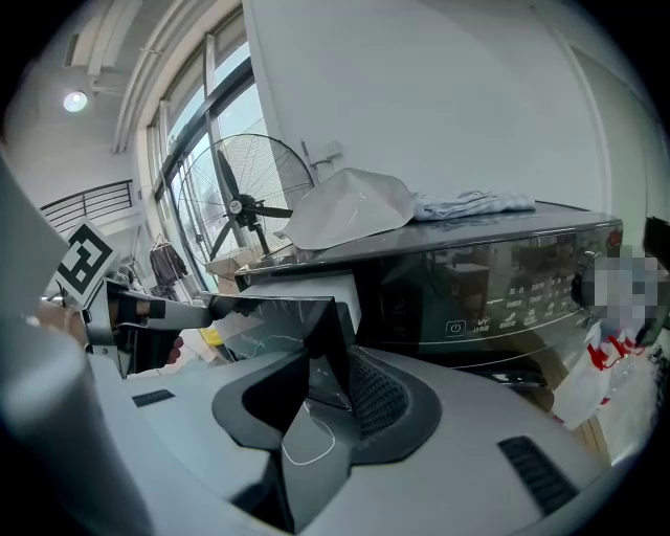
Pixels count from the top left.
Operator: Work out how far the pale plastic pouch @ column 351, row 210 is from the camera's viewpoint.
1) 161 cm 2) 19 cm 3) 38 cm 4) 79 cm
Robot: 2
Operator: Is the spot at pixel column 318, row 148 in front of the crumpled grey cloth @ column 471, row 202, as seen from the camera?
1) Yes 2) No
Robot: 2
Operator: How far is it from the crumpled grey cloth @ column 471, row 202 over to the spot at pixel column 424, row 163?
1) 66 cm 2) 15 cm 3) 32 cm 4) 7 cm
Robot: 1
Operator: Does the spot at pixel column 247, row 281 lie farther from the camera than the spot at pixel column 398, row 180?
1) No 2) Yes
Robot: 2
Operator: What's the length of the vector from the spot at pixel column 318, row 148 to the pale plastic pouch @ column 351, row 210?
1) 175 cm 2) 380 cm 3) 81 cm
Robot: 3
